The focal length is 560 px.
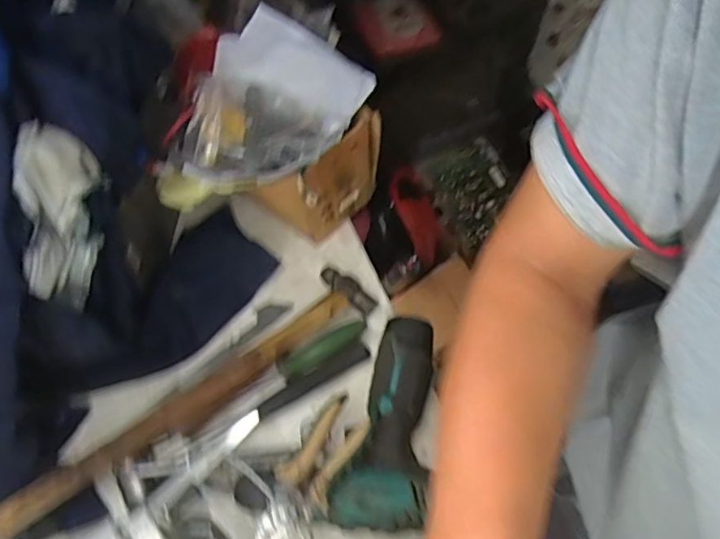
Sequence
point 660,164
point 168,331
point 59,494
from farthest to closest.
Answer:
point 168,331 → point 59,494 → point 660,164

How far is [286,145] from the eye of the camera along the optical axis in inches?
22.02

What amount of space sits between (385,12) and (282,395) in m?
1.644

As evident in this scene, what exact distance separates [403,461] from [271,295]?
242 mm

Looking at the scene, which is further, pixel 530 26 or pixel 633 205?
pixel 530 26

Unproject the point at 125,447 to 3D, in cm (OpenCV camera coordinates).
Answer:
(-21.9, 16.6, 51.9)

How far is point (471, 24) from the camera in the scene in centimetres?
208.3

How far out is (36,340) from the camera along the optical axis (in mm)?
455

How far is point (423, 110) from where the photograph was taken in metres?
2.301

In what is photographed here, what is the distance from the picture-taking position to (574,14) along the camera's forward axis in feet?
5.003

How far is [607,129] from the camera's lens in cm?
28.8

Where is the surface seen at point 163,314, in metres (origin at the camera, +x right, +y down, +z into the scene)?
(-0.202, 0.047, 0.569)

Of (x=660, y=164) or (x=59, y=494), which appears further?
(x=59, y=494)

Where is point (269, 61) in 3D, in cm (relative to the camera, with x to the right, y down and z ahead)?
(-9.3, -21.2, 56.0)

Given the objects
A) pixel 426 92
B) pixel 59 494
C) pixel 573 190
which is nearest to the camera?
pixel 573 190

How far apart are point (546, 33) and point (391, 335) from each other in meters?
1.348

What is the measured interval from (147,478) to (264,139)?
0.339 m

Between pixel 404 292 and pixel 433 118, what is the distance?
1528 mm

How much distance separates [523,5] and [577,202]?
2.015 m

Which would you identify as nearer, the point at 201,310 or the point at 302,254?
the point at 201,310

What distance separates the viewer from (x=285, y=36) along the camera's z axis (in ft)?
1.824

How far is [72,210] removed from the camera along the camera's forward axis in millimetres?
407

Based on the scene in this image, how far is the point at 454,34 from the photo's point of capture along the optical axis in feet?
6.936
